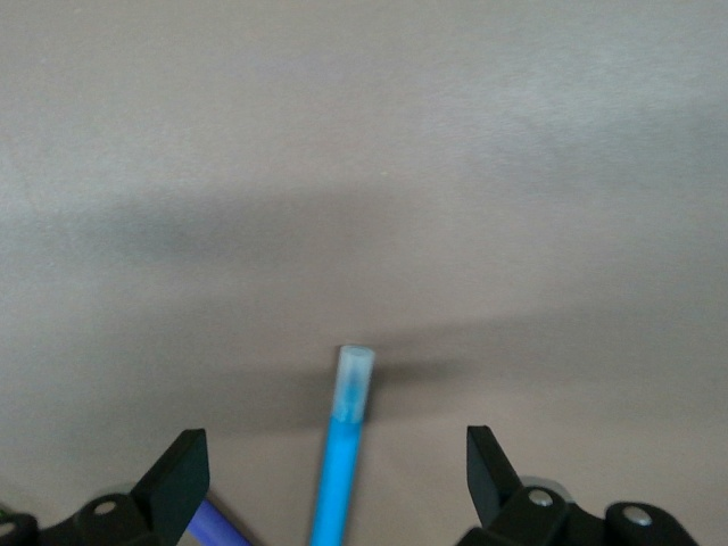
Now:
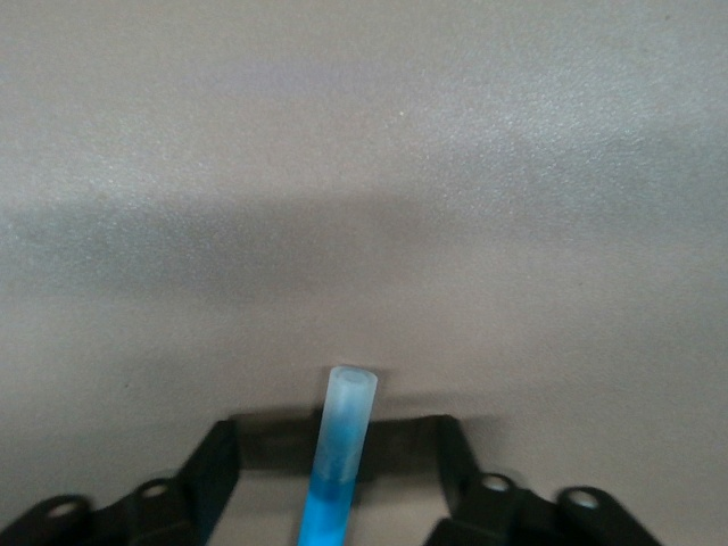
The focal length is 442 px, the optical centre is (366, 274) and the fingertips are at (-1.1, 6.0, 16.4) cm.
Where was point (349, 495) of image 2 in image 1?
[359, 429]
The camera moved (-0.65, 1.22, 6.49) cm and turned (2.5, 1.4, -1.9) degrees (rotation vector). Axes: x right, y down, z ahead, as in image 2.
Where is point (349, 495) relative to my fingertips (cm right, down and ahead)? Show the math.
In image 1: (359, 429)
Lens distortion: small
Corrected for the turn = (359, 429) rotated by (-2.5, -1.4, 1.9) degrees = (342, 451)
Disparity in y = 451 - 495 = -44 px
Pixels from centre = 451 - 274 = 177 px
Depth = (focal length * move down - pixels from centre * move ahead) / disparity = (442 * 1.22 - 177 * 6.49) / (-44) = (539.24 - 1148.73) / (-44) = -609.49 / (-44) = 13.9 cm
Right of the camera = (x - centre x) * depth / focal length = (349 - 366) * 13.9 / 442 = -0.5 cm
Down from the camera = (y - centre y) * depth / focal length = (495 - 274) * 13.9 / 442 = 7.0 cm
Offset = (right, down, depth) - fingertips = (-0.5, 7.0, 13.9) - (-1.1, 6.0, 16.4) = (0.6, 1.0, -2.5) cm
Between the fingers? maybe
